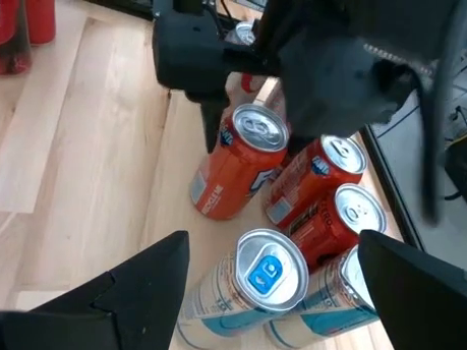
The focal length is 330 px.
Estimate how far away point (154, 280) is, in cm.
7.5
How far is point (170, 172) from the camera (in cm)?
37.4
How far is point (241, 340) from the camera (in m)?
0.30
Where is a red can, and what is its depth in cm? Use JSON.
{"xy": [234, 171], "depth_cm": 29.3}
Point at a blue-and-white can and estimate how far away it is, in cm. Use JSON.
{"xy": [254, 285], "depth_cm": 19.0}
